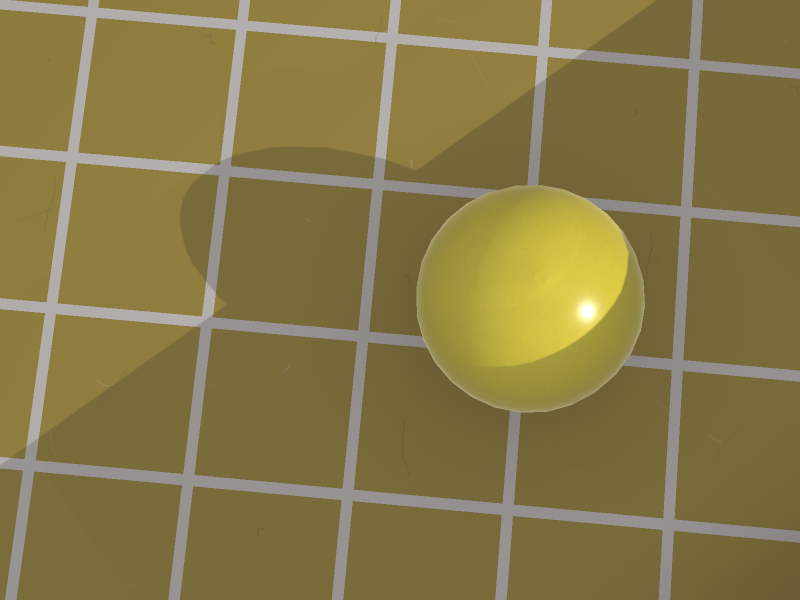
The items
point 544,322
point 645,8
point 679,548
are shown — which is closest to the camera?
point 544,322

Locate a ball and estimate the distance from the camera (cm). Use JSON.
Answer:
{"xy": [530, 298], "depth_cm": 29.6}

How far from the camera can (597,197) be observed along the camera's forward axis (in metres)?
0.358

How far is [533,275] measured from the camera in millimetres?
296

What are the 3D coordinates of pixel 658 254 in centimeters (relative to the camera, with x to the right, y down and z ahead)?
(7.1, -1.2, 35.5)

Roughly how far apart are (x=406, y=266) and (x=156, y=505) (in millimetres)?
93

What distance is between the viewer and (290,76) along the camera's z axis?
36.4cm

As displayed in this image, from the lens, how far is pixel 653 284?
354 mm

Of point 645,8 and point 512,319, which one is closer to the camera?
point 512,319

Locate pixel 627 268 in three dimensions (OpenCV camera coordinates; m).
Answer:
(0.054, -0.007, 0.308)

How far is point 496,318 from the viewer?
0.978ft

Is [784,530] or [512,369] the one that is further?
[784,530]

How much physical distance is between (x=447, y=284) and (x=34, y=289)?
0.121 m

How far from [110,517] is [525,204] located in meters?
0.138

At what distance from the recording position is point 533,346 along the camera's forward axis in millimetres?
298

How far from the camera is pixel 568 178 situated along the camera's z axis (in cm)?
35.9

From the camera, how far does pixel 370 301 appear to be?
1.159 feet

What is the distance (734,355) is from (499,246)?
88 mm
